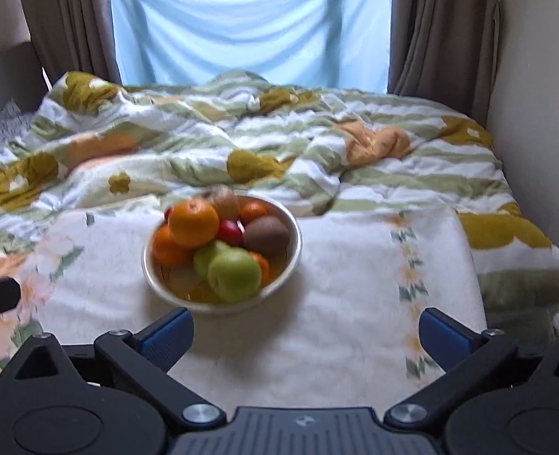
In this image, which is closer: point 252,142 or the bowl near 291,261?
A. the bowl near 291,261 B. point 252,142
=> A.
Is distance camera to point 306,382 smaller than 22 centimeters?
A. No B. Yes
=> A.
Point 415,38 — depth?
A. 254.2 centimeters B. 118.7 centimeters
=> B.
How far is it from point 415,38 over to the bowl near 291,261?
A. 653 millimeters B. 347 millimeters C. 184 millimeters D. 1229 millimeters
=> D.
